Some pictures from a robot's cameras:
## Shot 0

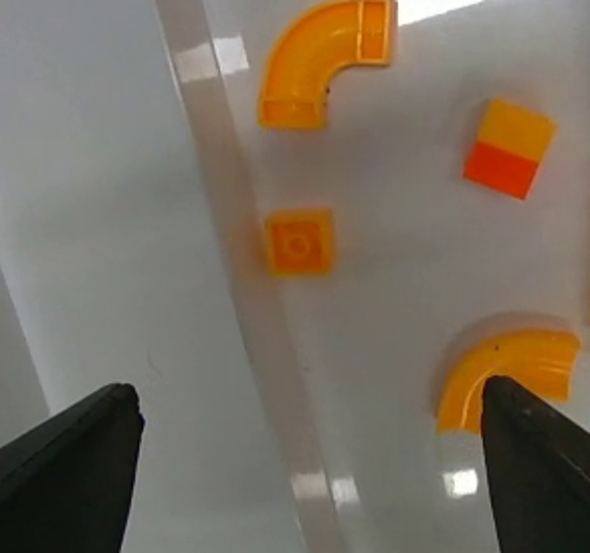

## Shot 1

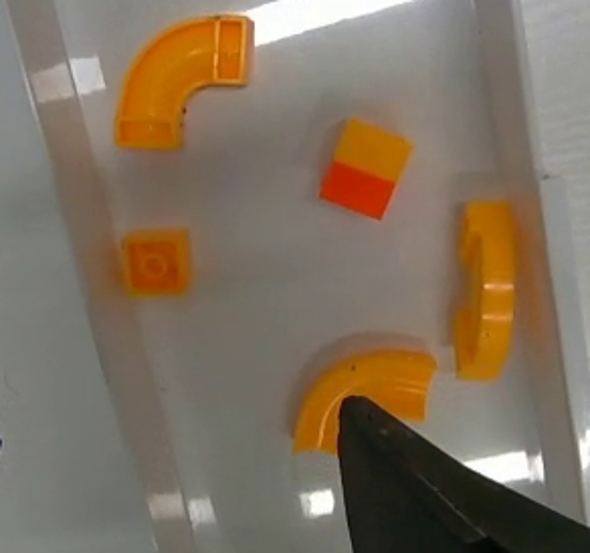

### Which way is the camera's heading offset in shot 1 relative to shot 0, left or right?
right

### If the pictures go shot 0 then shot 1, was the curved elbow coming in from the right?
yes

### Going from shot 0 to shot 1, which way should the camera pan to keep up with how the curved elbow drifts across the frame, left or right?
left

